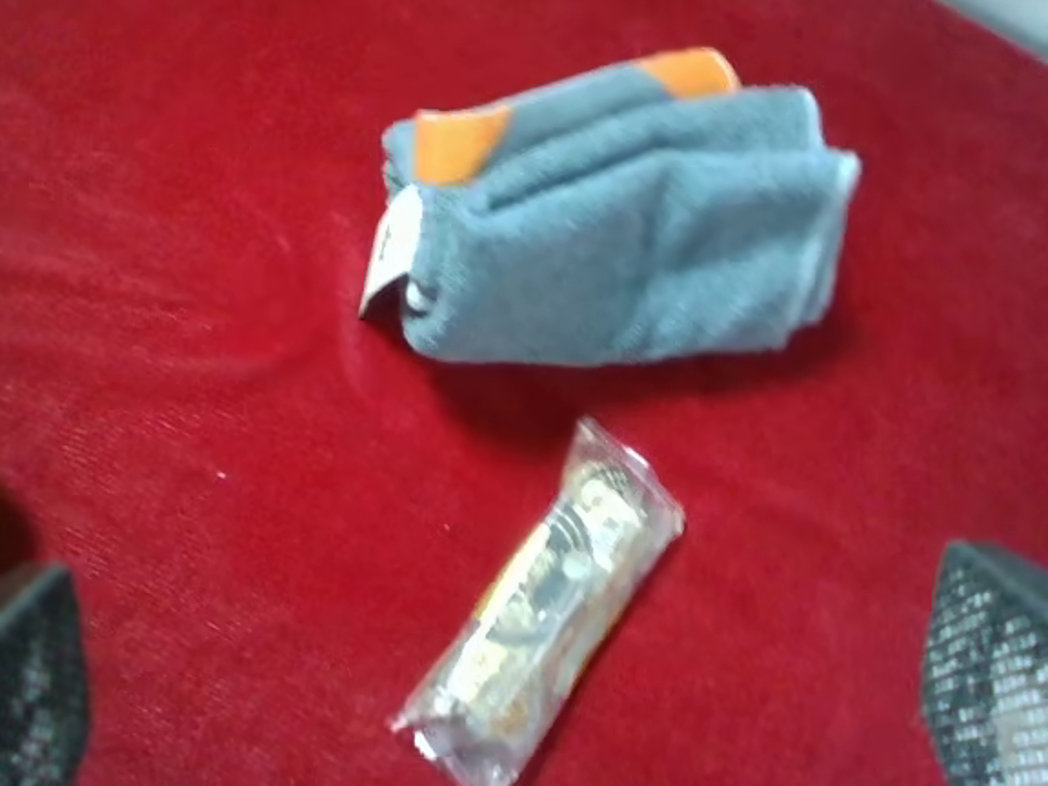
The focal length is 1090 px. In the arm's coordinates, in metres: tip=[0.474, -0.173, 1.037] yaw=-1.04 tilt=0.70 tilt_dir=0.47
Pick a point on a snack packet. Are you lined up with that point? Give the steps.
Snack packet: at (479, 714)
Where the gripper would land, going straight down: (437, 681)
Error right in the picture: about 0.015 m
Error up in the picture: about -0.011 m
Picture right, in the arm's axes = (cos(yaw), sin(yaw)) = (cos(-1.04), sin(-1.04)) = (0.506, -0.862)
Picture up, in the arm's axes = (-sin(yaw), cos(yaw)) = (0.862, 0.506)
Move = error right * picture right + error up * picture up = 0.015 * (0.506, -0.862) + (-0.011) * (0.862, 0.506) = (-0.002, -0.018) m
Goal = tip + move = (0.474, -0.173) + (-0.002, -0.018) = (0.472, -0.191) m
Distance to move = sqrt((-0.002)^2 + (-0.018)^2) = 0.018 m
Lined up (within 0.02 m)? 0.018 < 0.02, so yes
